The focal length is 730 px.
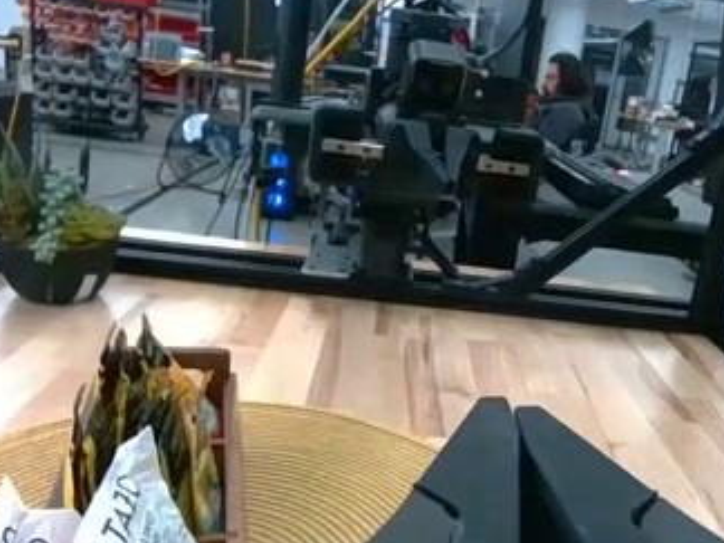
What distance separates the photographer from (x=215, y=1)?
3.548 meters

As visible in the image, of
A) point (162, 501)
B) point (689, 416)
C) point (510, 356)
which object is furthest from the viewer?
point (510, 356)

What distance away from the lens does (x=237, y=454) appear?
30.0 centimetres

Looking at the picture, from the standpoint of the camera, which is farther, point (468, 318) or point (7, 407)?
point (468, 318)

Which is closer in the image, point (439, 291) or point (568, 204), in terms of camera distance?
point (439, 291)

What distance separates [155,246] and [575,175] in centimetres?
41.0

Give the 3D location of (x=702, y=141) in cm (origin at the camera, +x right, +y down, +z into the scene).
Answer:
(34.5, -13.2, 70.1)

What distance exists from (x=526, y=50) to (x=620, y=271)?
0.736 ft

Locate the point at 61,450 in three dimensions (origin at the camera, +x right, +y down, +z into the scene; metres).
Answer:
(-0.144, 0.087, 0.367)

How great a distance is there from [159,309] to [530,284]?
0.964 feet

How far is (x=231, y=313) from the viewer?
52.0cm

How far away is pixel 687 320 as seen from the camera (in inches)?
23.18

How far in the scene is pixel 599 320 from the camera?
0.582 m

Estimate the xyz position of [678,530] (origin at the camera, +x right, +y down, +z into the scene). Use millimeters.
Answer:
(29, 24, 63)

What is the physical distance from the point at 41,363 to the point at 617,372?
1.192 ft

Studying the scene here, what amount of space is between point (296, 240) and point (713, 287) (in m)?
0.394

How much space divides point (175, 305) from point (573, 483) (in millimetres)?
475

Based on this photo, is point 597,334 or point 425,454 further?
point 597,334

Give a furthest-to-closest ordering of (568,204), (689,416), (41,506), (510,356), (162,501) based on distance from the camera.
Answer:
(568,204)
(510,356)
(689,416)
(41,506)
(162,501)

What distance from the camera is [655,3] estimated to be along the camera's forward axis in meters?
3.033

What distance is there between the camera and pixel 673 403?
44.6cm

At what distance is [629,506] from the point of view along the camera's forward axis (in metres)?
0.069

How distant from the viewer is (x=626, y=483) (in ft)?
0.242
